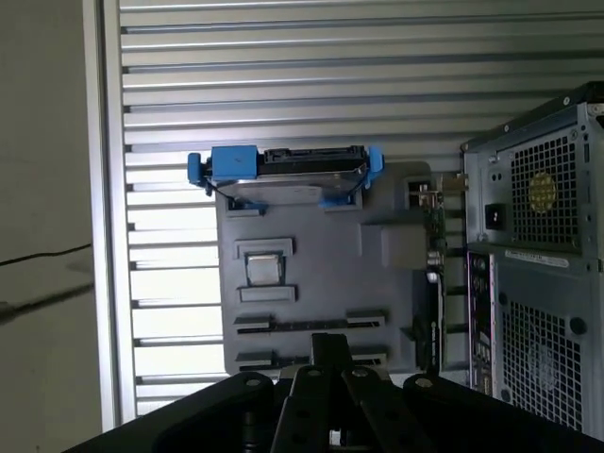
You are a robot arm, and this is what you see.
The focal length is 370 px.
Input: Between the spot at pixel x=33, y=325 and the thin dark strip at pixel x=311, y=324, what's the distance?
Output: 118.6 cm.
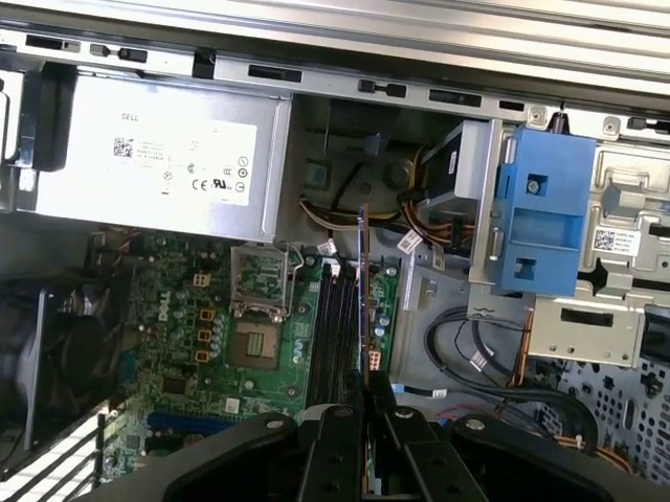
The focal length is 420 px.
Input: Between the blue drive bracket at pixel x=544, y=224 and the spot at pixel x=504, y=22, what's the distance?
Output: 10.3 cm.
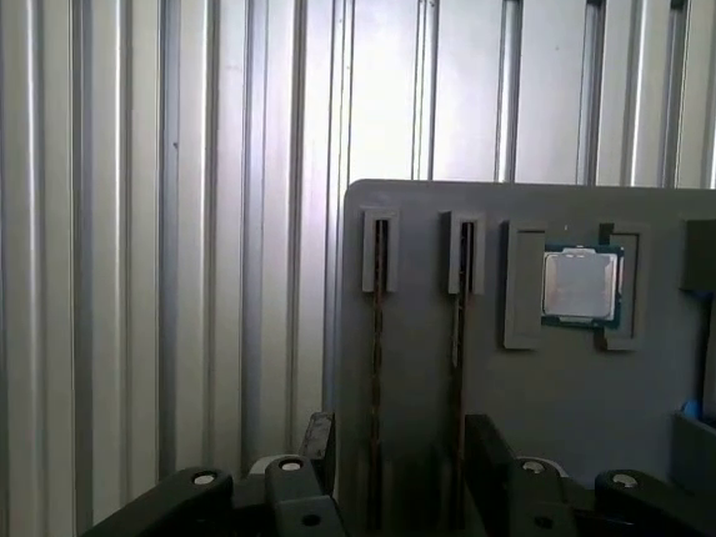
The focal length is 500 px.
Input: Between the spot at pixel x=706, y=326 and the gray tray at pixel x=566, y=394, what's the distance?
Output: 7.4 cm.
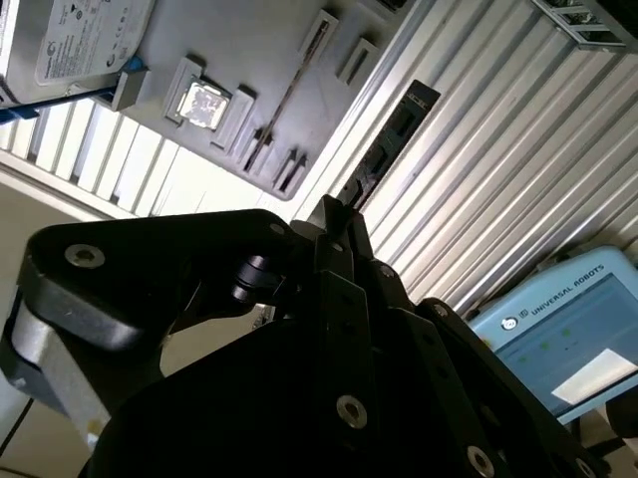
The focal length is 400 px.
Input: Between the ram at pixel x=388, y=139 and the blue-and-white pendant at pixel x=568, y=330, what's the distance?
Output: 39.4 cm.
